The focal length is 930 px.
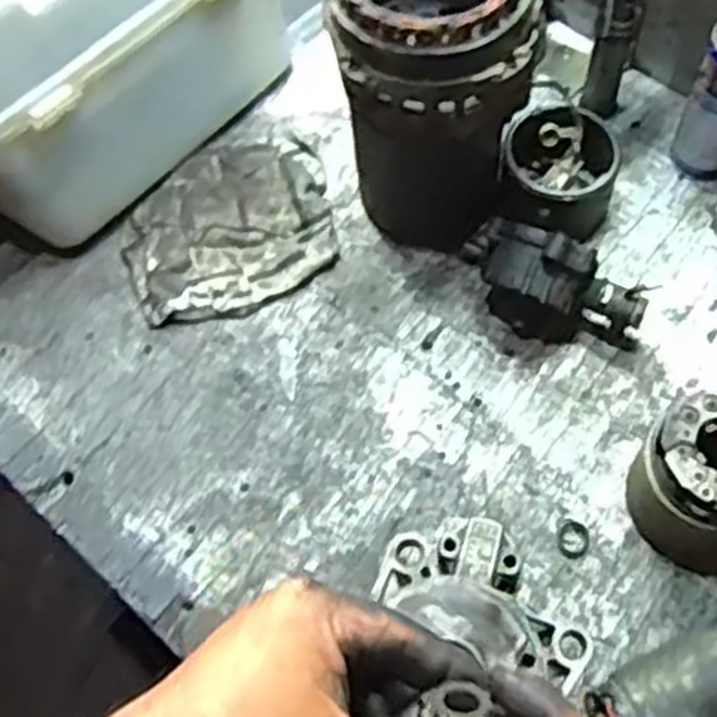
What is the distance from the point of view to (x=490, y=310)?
0.695m

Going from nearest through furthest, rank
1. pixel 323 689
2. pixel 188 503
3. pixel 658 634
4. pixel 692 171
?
pixel 323 689, pixel 658 634, pixel 188 503, pixel 692 171

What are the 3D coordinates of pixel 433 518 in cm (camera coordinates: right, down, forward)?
(5.2, 10.3, 63.8)

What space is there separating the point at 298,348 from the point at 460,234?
14.9 centimetres

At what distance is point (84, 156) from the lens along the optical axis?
0.688m

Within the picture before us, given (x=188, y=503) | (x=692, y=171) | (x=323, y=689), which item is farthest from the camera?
(x=692, y=171)

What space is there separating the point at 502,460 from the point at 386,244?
0.194 metres

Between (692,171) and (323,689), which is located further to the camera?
(692,171)

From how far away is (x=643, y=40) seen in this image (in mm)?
757

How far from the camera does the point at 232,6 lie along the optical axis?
710 mm

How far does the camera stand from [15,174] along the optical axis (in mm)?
654

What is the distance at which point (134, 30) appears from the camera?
65.8 cm

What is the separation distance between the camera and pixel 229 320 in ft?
2.322

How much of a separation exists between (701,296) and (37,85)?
494 millimetres

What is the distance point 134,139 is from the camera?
28.19 inches

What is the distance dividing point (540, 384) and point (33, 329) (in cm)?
37.2

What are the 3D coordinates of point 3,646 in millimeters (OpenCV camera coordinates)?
(-506, 407, 1507)

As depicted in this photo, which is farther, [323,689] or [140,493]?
[140,493]

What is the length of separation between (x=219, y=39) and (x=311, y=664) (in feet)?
1.671

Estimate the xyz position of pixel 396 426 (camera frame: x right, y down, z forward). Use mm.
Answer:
(29, 45, 664)

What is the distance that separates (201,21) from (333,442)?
0.329 m

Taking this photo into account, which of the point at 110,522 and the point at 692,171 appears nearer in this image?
the point at 110,522

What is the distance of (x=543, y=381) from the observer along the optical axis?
669 mm
